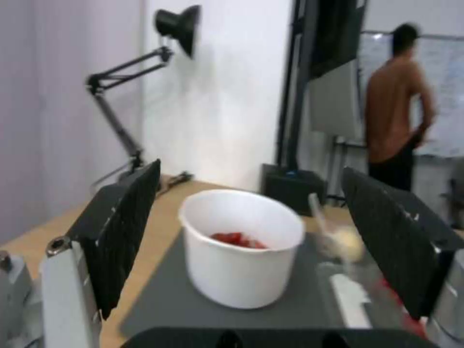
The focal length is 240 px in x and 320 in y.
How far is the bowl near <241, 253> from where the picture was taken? Looks like 35.0 cm.
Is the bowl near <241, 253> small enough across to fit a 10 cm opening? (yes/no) No
